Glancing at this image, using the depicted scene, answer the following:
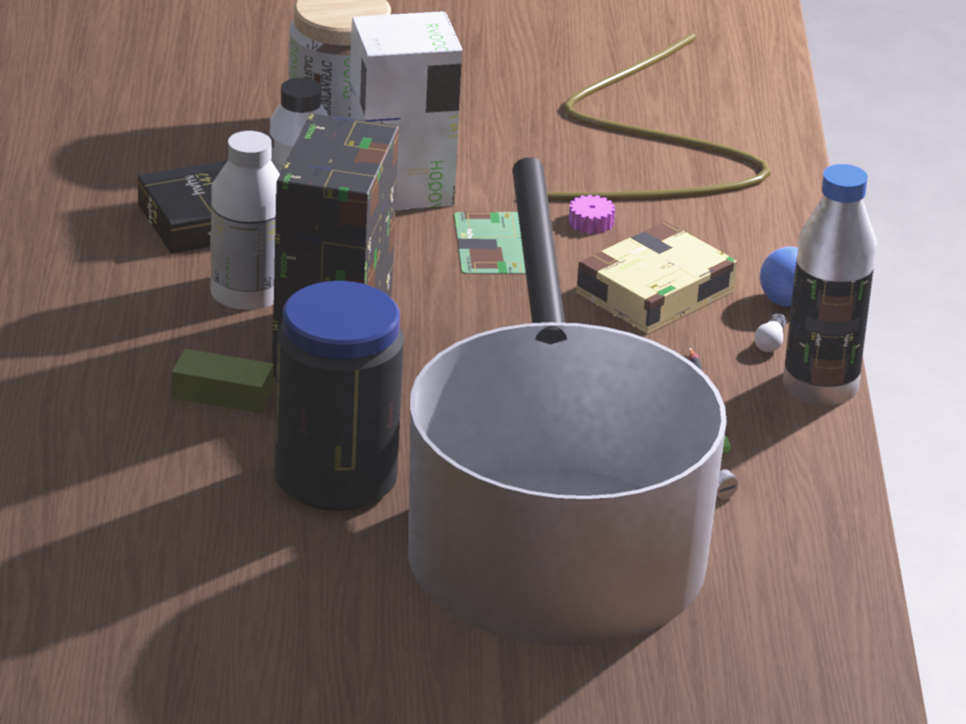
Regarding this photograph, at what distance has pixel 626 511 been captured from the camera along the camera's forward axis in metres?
2.28

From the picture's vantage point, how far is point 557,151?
285.2 cm

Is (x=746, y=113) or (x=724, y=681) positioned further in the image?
(x=746, y=113)

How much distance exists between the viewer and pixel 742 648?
2336 millimetres

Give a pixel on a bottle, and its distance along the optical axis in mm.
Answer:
[831,292], 2524 mm

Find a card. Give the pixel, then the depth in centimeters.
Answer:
(490, 242), 273.2 centimeters

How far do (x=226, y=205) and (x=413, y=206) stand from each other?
0.21m

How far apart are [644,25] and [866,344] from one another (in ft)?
4.16

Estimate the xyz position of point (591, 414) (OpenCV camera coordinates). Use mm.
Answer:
(72, 35, 2461)

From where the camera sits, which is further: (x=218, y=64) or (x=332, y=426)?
(x=218, y=64)

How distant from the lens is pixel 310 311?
94.18 inches

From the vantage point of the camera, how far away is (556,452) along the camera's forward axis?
248.0 cm

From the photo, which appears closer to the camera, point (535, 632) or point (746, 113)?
point (535, 632)

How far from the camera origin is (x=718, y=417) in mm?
2362

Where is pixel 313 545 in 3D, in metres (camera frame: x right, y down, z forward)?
(-0.110, 0.119, 2.405)

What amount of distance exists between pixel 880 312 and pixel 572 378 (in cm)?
189.1

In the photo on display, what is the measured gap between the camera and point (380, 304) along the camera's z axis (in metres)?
2.40

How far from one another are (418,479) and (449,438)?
102 millimetres

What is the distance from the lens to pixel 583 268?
104.88 inches
